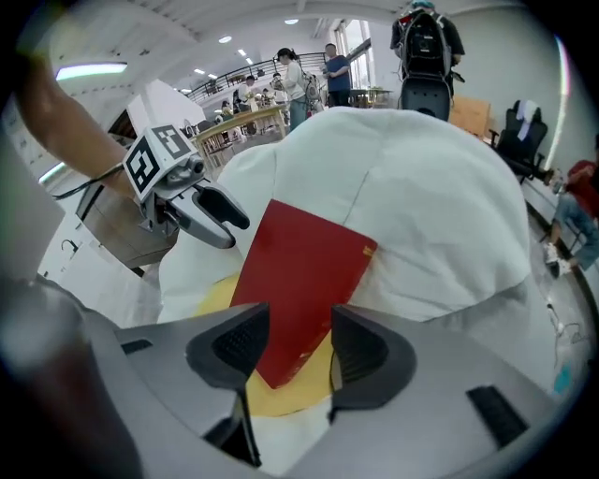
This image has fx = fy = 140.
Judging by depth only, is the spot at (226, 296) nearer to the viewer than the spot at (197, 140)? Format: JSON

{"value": true}

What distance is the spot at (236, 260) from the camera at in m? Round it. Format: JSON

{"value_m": 0.38}

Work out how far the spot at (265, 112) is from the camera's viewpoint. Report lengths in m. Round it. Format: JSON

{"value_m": 1.39}

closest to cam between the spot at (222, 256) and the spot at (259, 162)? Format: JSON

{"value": "spot at (259, 162)"}

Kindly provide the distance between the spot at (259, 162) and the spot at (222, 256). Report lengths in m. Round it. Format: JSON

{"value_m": 0.27}

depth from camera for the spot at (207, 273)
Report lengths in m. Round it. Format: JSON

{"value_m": 0.37}

